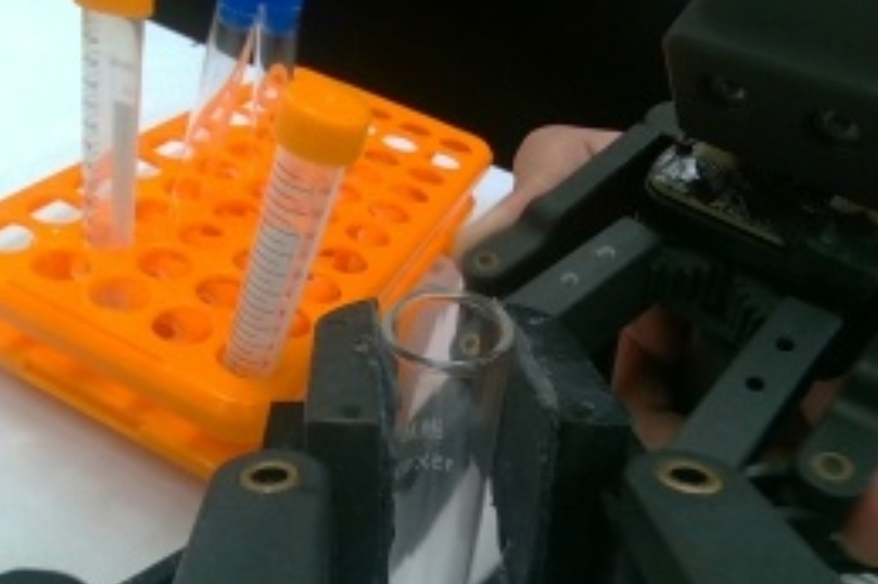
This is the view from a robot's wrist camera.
Input: Is the orange cap @ 319,126 too wide relative to a 0.33 in gripper opening?
Options: Yes | No
Output: Yes
Input: For the orange rack @ 102,322 to end up horizontally centred in the image, which way sideways does it need to move?
Options: left | right
Output: right
Input: In the photo, is the orange cap @ 319,126 further right or further left than the orange rack @ 102,322?
Options: left | right
Output: right
